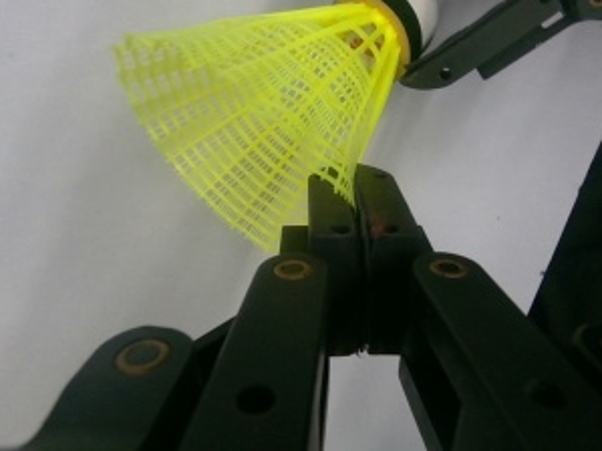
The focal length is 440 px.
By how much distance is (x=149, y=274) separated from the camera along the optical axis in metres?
0.149

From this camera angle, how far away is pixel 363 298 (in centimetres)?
8.8

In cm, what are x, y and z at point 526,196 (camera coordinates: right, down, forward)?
(8.8, -1.1, 16.5)

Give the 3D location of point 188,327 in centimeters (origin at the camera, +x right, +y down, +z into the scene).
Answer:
(-3.9, 3.5, 15.3)

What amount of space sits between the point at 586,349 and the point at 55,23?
16.1cm

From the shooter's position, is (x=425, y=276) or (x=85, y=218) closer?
(x=425, y=276)

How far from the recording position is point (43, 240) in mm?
144

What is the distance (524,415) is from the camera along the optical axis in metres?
0.047

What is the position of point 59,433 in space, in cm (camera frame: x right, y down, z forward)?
(-2.6, 2.3, 4.9)

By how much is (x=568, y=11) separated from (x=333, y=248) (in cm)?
8.3

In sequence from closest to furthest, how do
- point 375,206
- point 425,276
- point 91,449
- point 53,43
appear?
point 91,449
point 425,276
point 375,206
point 53,43

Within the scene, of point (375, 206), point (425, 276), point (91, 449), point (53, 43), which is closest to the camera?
point (91, 449)

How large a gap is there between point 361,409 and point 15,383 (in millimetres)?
119

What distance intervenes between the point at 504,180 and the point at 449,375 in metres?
0.122

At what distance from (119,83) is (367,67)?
8.0 centimetres

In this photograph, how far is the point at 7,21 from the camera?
0.448 ft

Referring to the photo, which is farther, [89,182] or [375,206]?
[89,182]

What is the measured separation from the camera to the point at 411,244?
86 mm

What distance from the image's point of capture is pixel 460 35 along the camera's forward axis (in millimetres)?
110

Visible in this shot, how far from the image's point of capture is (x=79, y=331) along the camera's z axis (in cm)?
14.8

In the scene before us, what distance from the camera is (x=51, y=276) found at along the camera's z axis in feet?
0.476

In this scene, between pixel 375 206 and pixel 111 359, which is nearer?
pixel 111 359

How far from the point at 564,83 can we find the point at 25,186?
0.194 meters
